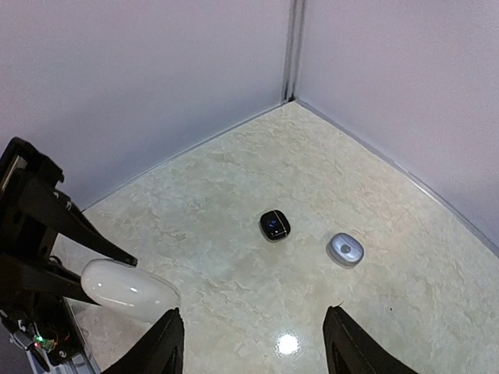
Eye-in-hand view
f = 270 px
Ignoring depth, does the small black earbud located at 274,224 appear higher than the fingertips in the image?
Yes.
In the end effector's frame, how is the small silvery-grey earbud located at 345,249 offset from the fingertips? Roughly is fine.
The gripper should go 15 centimeters to the right, 18 centimeters down and 26 centimeters forward.
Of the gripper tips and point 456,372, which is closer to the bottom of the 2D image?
Point 456,372 is nearer the bottom of the 2D image than the gripper tips.
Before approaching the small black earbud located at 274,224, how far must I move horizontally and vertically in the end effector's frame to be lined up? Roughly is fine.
To center the small black earbud located at 274,224 on the tool axis, the gripper moves 4 centimeters to the right and 16 centimeters down.
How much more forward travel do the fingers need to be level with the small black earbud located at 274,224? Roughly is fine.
Something like 31 centimeters.
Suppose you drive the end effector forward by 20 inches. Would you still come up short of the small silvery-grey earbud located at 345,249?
no
